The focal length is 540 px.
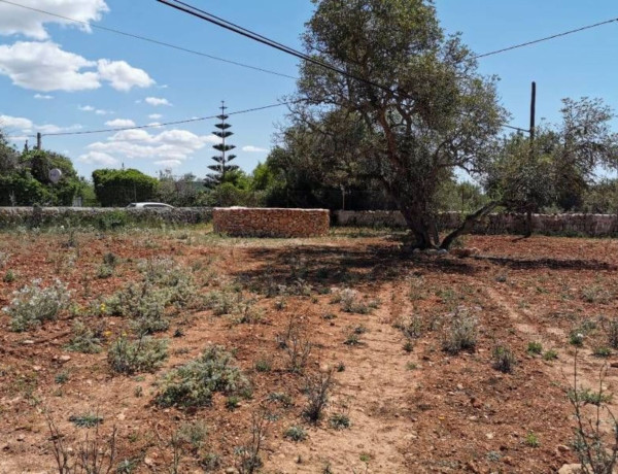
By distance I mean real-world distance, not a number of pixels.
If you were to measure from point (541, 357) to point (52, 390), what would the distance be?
15.7 ft

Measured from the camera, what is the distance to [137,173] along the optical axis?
109 feet

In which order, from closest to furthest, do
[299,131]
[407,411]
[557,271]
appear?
[407,411] < [557,271] < [299,131]

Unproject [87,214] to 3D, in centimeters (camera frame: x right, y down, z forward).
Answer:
(-750, -75, 1809)

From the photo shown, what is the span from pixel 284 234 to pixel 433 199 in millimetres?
5740

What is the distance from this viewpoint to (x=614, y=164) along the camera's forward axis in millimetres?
13867

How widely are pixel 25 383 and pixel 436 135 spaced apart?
11885 mm

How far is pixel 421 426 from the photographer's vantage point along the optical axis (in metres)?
4.02

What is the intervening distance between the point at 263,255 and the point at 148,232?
15.0 feet

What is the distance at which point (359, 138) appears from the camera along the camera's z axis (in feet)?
47.4

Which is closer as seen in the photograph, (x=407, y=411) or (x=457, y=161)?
(x=407, y=411)

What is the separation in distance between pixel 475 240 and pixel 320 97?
28.9ft

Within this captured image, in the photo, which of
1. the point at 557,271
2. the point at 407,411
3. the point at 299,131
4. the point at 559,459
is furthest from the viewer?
the point at 299,131

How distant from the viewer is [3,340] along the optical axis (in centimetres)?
555

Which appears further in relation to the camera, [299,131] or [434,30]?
[299,131]

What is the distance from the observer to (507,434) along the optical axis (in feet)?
12.6

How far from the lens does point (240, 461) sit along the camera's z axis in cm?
339

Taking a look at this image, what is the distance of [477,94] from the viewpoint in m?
13.4

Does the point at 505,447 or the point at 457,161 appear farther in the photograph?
the point at 457,161

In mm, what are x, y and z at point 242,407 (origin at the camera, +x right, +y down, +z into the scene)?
(-522, 1339, 4203)

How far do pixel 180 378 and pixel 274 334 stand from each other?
5.69 ft

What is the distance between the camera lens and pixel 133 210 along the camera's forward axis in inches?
762

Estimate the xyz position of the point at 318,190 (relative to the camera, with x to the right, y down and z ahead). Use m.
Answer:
(0.44, -2.13, 24.33)
